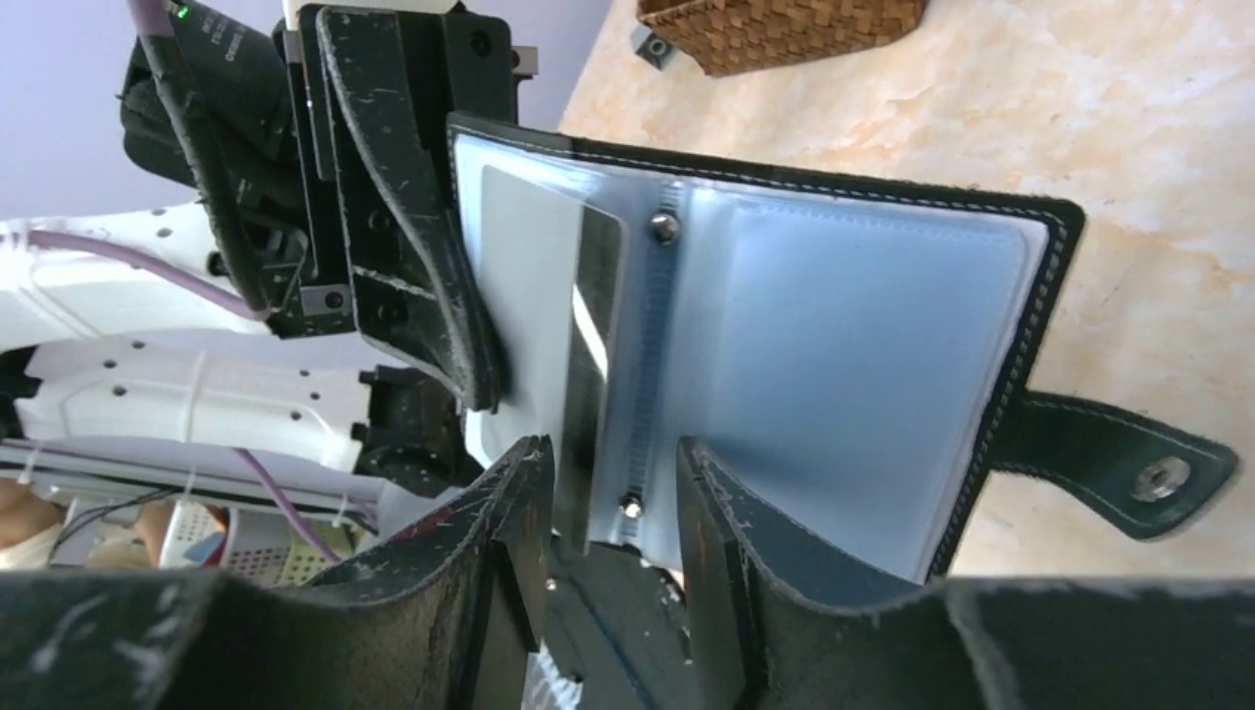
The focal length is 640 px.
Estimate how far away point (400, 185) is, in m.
0.177
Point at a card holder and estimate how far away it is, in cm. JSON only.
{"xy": [786, 314], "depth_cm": 12.4}
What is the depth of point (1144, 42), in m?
0.261
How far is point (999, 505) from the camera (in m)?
0.257
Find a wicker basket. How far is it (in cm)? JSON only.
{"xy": [743, 36], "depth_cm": 41.5}
